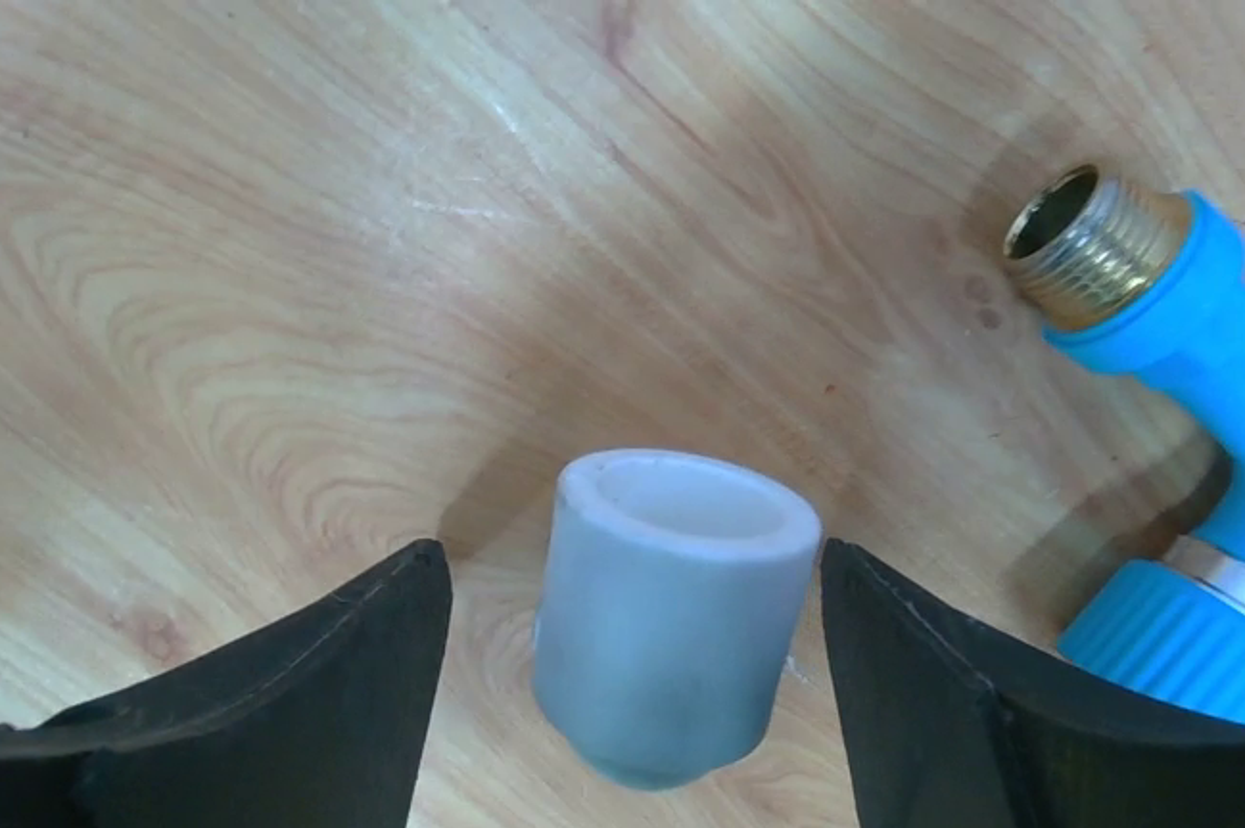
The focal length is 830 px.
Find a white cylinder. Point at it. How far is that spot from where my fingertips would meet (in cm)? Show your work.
Where the fingertips would meet: at (601, 555), depth ≈ 14.9 cm
White cylinder: at (685, 537), depth ≈ 9.6 cm
Ahead = object depth − fingertip depth = 9.6 − 14.9 = -5.3 cm
Right of the fingertips ≈ 1.2 cm
Down from the fingertips ≈ -0.8 cm
Total distance = √(ahead² + right² + down²) = √((-5.3)² + 1.2² + (-0.8)²) = 5.5 cm
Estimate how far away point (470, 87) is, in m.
0.126
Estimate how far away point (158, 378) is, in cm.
14.3
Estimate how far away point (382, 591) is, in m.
0.111
